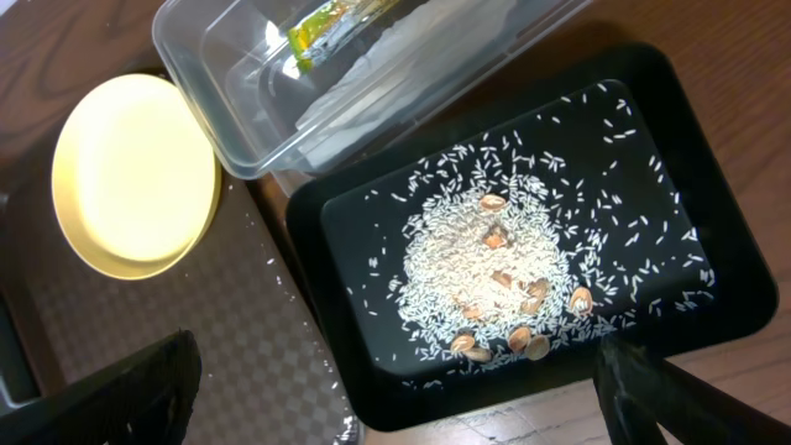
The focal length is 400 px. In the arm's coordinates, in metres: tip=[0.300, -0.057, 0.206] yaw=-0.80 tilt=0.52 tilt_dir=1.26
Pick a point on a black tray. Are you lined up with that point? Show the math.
Black tray: pixel (334, 239)
Going straight down, the gripper lands at: (465, 276)
Gap right in the picture ≈ -0.106 m
Gap up in the picture ≈ 0.026 m
Picture right, in the arm's axes = (cos(yaw), sin(yaw)) = (cos(-0.80), sin(-0.80)) = (0.697, -0.717)
Picture up, in the arm's axes = (-sin(yaw), cos(yaw)) = (0.717, 0.697)
Move = gap right × picture right + gap up × picture up = -0.106 × (0.697, -0.717) + 0.026 × (0.717, 0.697) = (-0.055, 0.094) m
New position = tip + move = (0.300, -0.057) + (-0.055, 0.094) = (0.245, 0.037) m
Length of the move = √((-0.055)² + 0.094²) = 0.109 m
Lined up (within 0.02 m)? 0.109 ≥ 0.02, so no
